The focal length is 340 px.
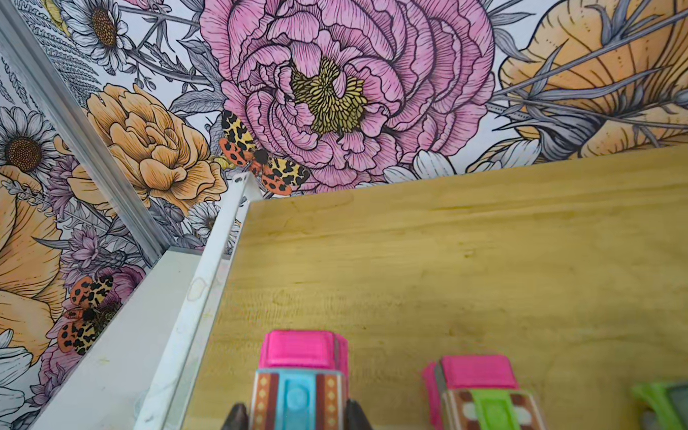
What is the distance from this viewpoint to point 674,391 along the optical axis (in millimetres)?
111

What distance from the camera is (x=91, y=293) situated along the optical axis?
24.39 inches

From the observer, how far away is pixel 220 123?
1.648 feet

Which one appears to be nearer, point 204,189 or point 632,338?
point 632,338

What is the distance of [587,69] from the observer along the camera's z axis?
13.83 inches

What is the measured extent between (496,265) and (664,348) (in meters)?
0.059

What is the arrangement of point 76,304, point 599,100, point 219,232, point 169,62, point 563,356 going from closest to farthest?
point 563,356 < point 219,232 < point 599,100 < point 169,62 < point 76,304

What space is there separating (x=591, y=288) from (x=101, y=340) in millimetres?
722

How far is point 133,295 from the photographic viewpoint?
64.6 cm

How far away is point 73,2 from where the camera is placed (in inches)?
17.04

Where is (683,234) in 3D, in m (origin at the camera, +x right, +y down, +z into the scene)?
(0.146, 0.008, 0.173)

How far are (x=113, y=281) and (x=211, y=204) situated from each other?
0.922 feet

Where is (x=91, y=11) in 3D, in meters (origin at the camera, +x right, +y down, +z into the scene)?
(-0.351, -0.264, 0.436)

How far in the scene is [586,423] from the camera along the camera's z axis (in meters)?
0.124

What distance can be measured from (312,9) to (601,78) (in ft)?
0.924

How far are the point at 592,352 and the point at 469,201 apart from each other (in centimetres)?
8.9

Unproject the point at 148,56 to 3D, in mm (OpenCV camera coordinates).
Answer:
(-282, -212, 461)

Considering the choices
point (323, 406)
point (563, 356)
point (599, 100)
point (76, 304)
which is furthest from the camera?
point (76, 304)

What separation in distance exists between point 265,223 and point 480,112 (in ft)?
0.939

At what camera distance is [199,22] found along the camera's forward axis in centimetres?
41.2

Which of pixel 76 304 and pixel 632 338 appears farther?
pixel 76 304

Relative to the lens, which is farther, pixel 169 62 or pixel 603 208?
pixel 169 62

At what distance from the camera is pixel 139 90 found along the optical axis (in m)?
0.503
